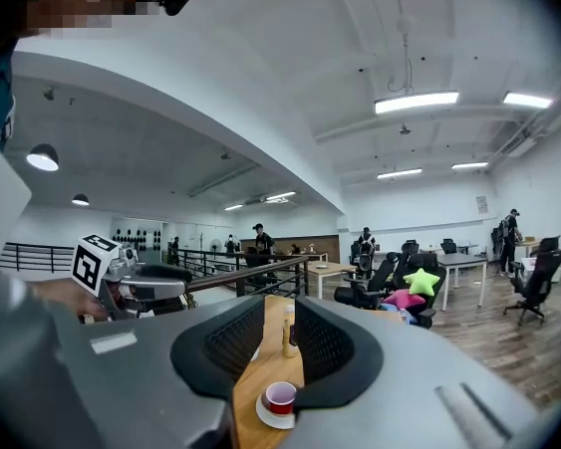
point (257, 212) depth value = 6.70 meters
point (324, 100) depth value = 2.23 meters
point (179, 227) depth value = 5.56 meters
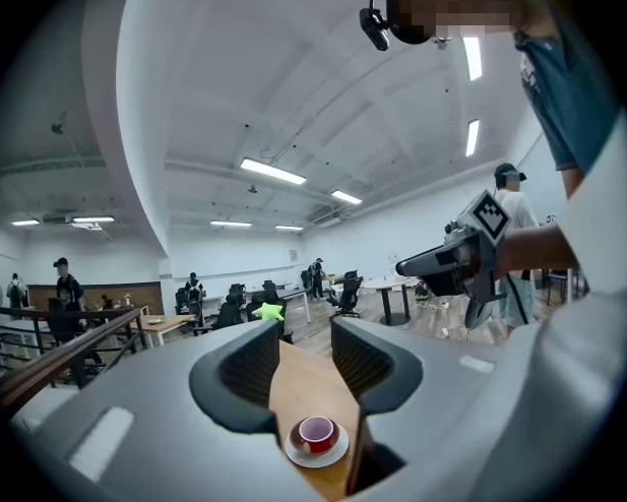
point (410, 185) depth value = 4.16 meters
point (340, 242) depth value = 6.17 meters
point (191, 152) depth value = 2.14 meters
